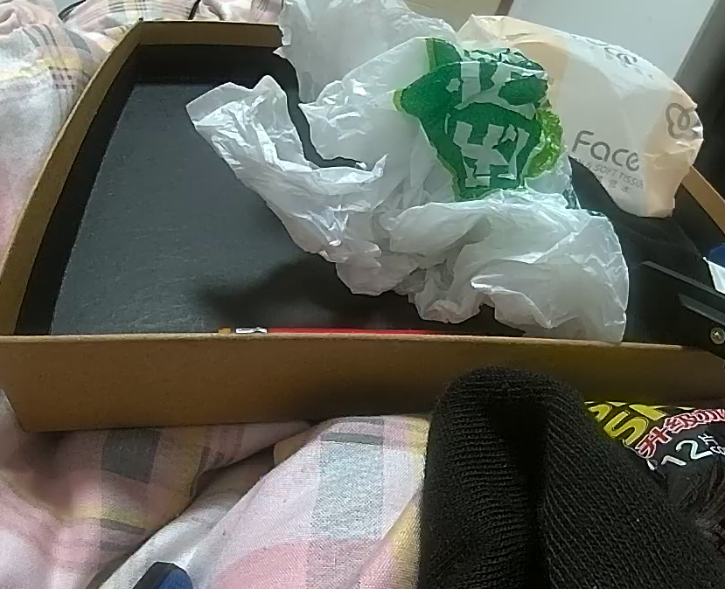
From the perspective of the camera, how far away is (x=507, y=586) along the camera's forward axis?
67mm

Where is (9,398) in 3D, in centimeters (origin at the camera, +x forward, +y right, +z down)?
(10.3, -8.2, 1.9)

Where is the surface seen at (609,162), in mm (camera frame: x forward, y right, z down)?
(259, 127, -75)

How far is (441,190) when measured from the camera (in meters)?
0.159

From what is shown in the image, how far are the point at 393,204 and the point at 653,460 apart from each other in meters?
0.098

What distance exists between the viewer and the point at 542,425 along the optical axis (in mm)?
81

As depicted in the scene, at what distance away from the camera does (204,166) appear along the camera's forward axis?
0.209 m

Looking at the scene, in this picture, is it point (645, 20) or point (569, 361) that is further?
point (645, 20)

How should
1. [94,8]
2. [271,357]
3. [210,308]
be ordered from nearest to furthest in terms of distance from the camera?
[271,357] → [210,308] → [94,8]

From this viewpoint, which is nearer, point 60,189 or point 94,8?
point 60,189

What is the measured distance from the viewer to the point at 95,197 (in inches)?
7.19

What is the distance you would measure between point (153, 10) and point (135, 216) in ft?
1.273

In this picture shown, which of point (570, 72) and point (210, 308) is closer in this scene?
point (210, 308)

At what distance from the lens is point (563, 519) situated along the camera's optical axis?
0.214 ft

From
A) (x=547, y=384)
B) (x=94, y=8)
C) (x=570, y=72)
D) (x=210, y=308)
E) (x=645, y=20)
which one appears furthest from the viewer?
(x=645, y=20)

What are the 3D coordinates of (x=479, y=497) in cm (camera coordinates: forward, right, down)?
(7.9, 1.8, 3.2)

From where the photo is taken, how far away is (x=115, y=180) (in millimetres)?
192

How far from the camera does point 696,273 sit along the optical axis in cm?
19.2

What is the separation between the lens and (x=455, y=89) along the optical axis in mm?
150

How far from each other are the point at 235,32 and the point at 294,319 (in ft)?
0.630

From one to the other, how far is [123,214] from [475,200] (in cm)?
12.0

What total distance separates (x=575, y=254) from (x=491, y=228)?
0.024 metres

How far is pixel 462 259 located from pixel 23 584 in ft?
0.446
